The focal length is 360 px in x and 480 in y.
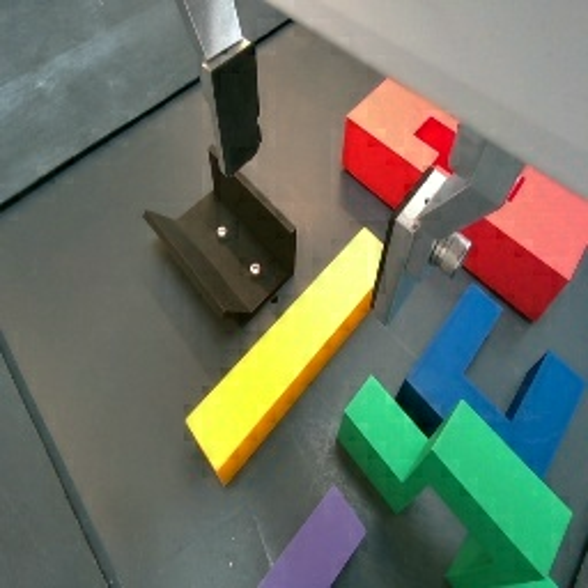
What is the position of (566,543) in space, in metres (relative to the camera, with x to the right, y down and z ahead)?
(0.199, 0.134, 0.255)

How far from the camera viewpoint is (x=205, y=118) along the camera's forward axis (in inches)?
18.10

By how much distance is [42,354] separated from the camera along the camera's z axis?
31.6 centimetres

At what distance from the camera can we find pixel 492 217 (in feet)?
1.032

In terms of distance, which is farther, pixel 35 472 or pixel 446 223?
pixel 35 472

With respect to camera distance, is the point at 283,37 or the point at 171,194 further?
the point at 283,37

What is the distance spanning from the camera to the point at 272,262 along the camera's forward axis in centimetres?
35.3

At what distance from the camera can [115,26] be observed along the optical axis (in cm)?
43.6

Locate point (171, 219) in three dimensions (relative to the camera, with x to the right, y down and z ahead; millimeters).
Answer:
(-119, -57, 366)

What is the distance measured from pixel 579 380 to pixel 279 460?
23.8 cm

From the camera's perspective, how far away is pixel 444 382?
274 millimetres

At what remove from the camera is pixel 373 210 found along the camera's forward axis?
0.392 metres

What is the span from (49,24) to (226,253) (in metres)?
0.294

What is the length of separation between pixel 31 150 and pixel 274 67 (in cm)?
31.5

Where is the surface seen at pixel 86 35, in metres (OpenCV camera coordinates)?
(-0.239, -0.230, 0.421)

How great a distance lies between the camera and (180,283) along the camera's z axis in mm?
349

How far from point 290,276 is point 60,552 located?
0.783ft

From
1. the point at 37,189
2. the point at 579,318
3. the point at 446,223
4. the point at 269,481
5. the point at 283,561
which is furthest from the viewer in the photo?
the point at 37,189

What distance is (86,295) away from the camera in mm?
344

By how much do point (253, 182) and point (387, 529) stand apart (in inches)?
11.51

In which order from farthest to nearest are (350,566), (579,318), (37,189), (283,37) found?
(283,37)
(37,189)
(579,318)
(350,566)

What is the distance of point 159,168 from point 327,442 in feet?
0.989

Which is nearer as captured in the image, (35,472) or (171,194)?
(35,472)
